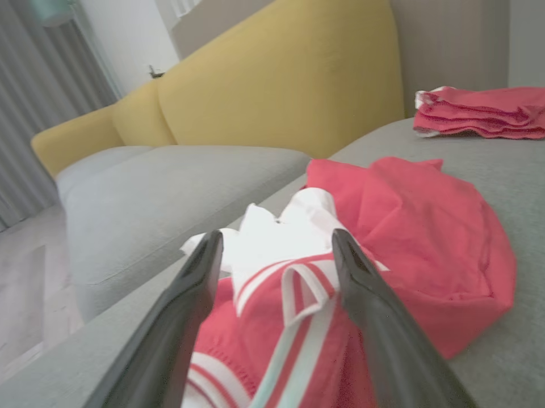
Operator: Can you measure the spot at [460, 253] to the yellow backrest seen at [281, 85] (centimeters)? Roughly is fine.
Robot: 66 centimeters
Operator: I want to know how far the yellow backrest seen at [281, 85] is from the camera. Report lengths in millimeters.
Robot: 720 millimeters
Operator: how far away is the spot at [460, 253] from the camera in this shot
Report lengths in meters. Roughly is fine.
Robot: 0.16 meters
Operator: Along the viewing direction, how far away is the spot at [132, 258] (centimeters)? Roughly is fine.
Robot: 46 centimeters
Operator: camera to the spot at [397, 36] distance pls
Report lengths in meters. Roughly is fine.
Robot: 0.73 meters
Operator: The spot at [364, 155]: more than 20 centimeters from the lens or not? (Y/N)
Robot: Y
